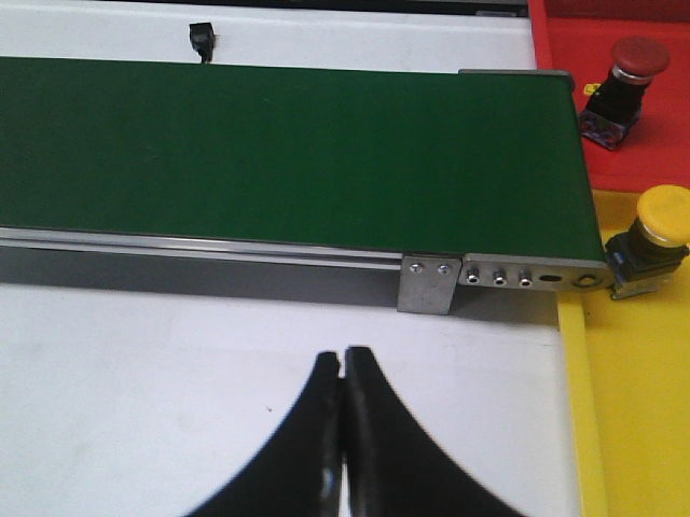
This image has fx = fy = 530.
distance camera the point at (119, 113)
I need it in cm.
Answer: ~35.4 cm
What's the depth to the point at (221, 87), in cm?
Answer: ~36.4 cm
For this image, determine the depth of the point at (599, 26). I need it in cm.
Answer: ~48.5 cm
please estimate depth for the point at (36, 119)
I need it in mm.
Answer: ~353 mm
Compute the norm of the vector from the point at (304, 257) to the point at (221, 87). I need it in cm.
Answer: ~14.8 cm
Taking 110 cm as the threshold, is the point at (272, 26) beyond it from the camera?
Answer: No
